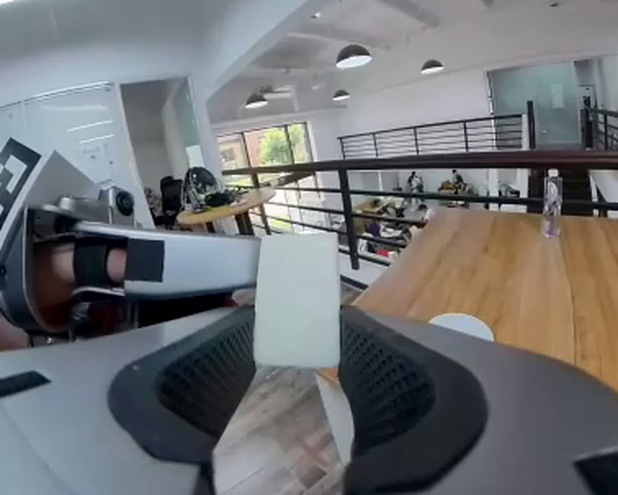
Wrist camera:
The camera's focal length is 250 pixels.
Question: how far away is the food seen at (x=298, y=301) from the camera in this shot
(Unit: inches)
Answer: 4.4 in

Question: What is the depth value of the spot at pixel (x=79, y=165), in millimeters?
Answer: 1927 mm

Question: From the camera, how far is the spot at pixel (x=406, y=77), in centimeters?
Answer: 527.6 cm

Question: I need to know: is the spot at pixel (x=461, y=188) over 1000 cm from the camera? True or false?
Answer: false

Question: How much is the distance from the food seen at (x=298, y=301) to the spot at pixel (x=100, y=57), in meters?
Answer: 3.374 m

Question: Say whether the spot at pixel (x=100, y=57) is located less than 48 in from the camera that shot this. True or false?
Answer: false

